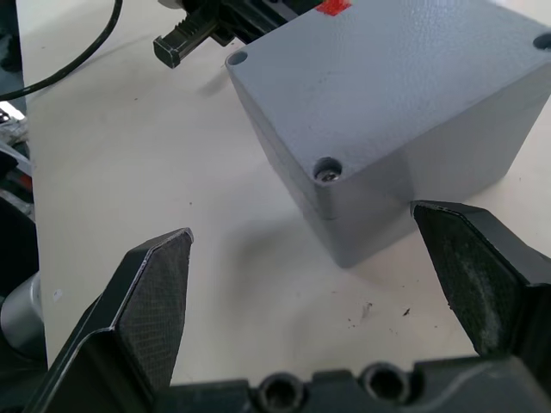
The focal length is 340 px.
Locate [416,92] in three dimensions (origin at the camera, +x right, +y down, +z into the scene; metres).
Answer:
(0.035, -0.028, 0.083)

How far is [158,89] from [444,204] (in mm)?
174

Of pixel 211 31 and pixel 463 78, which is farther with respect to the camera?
pixel 211 31

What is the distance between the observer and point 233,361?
112 millimetres

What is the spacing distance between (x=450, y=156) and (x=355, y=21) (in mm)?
51

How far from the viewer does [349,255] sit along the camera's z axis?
11.2cm

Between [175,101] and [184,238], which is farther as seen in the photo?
[175,101]

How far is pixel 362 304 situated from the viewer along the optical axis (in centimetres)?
11.3

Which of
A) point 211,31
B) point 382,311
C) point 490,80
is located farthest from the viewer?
point 211,31

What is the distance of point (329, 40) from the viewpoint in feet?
0.333

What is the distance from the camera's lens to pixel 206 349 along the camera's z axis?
4.53 inches

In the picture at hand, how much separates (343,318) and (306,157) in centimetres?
6.1

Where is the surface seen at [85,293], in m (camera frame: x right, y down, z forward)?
(-0.080, 0.038, 0.140)

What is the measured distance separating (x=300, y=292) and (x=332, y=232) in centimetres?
3.4

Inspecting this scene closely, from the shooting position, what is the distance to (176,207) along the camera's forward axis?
0.492ft

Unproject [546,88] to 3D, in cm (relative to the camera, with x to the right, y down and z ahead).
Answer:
(7.1, -3.0, 8.6)

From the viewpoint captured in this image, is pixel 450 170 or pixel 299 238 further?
pixel 299 238

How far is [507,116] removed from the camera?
89mm

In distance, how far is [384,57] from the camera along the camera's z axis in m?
0.093

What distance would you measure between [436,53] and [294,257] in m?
0.080

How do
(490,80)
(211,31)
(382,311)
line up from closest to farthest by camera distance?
(490,80)
(382,311)
(211,31)

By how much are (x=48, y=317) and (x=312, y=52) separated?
14.7cm

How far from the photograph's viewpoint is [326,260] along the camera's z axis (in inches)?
4.89
